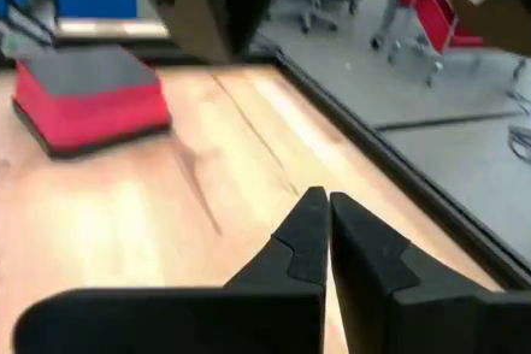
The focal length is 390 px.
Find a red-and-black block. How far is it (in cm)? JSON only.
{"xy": [90, 105], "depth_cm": 32.0}
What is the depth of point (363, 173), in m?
0.385
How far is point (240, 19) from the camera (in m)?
0.098
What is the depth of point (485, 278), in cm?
29.3
